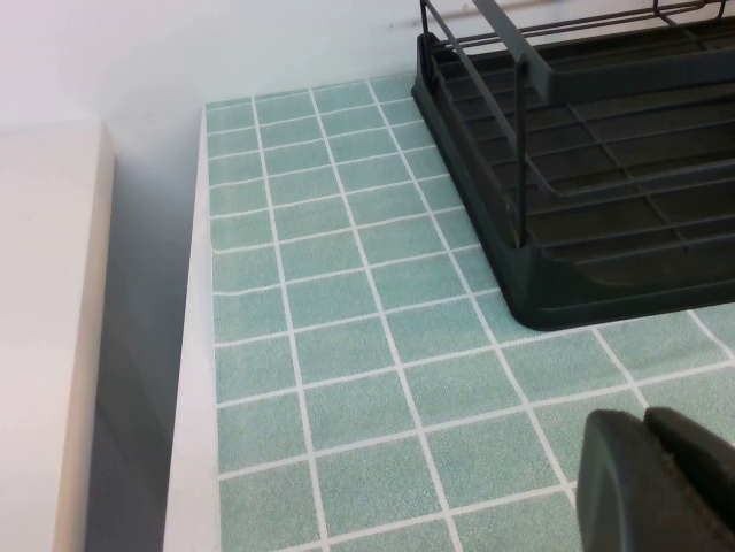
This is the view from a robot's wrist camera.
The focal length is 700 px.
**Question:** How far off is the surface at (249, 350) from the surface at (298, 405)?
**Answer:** About 47mm.

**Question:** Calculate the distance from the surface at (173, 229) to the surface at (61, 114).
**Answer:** About 137mm.

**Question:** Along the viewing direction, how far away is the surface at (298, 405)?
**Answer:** About 320mm.

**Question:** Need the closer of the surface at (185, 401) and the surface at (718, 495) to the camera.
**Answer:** The surface at (718, 495).

